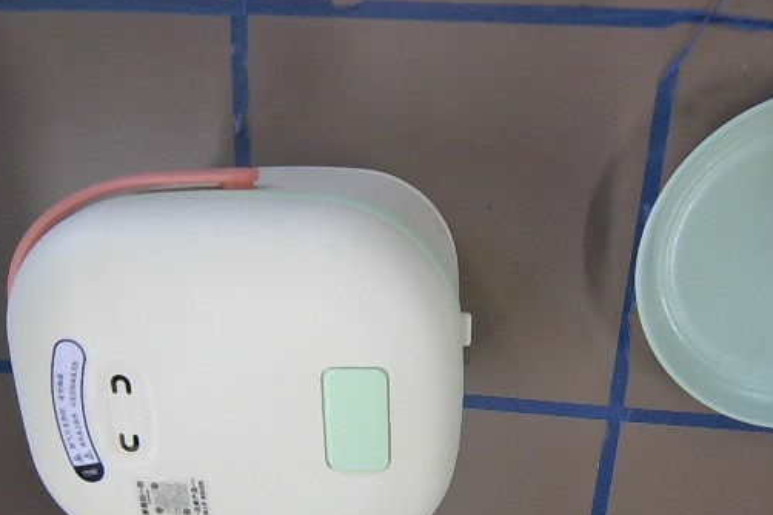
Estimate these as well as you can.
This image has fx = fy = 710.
required jaw opening for the button:
2.5 centimeters
the button z distance from camera:
27.5 centimeters
